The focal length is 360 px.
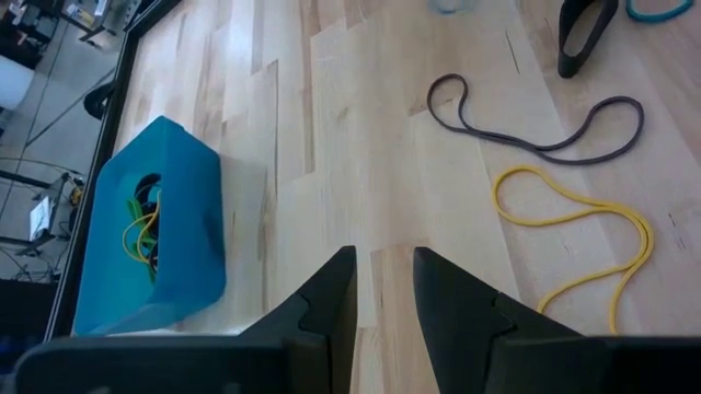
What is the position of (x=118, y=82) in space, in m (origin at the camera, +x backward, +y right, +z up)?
(-0.604, -0.404, 0.203)

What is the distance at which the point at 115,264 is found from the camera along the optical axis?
1.148 ft

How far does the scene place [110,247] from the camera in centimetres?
35.4

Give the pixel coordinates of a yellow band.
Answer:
[632, 215]

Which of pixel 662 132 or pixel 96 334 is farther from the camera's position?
pixel 96 334

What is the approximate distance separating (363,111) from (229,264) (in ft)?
0.594

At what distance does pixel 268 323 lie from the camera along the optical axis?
0.204ft

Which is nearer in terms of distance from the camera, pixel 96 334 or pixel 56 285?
pixel 96 334

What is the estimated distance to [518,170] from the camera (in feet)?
0.676

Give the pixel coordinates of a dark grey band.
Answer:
[529,143]

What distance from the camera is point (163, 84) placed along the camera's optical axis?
1.743 feet

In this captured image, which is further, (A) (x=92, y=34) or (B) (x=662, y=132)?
(A) (x=92, y=34)

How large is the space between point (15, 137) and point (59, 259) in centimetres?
276.3

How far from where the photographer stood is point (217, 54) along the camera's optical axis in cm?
46.4

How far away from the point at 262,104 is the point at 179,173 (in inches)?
4.37

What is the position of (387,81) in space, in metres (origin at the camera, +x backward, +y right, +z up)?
(-0.284, 0.027, 0.095)

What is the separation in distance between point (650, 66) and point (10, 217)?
4521 millimetres

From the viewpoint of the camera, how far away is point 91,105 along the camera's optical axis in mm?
609

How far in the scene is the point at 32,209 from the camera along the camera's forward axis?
2.999m
